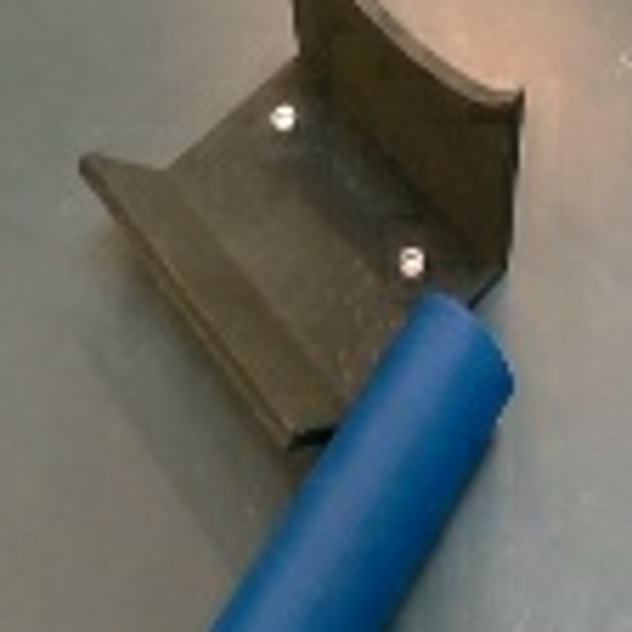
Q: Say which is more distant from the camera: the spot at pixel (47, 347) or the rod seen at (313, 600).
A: spot at pixel (47, 347)
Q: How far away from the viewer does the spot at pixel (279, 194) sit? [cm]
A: 35.4
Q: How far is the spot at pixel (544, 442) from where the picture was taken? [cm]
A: 30.5
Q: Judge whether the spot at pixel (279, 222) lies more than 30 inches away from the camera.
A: No.
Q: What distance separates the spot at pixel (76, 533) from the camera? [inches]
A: 12.4
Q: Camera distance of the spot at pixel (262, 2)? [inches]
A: 16.1
